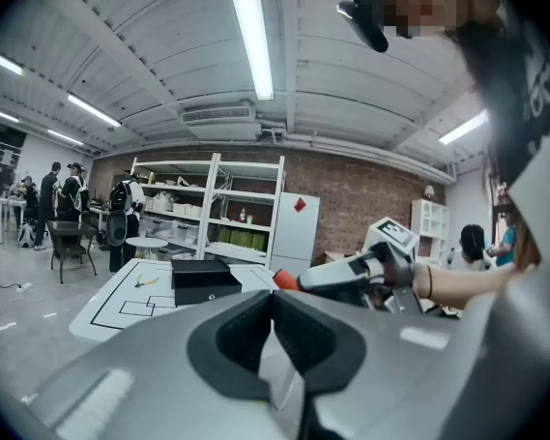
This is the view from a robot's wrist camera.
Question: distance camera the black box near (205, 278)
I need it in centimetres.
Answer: about 55.0 centimetres

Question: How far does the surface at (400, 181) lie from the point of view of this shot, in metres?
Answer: about 2.441 metres

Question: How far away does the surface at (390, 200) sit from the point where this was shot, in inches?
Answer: about 95.5 inches

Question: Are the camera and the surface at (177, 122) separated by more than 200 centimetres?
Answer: yes

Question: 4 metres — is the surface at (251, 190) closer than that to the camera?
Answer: yes

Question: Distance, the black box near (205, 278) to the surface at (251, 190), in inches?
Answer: about 84.7 inches

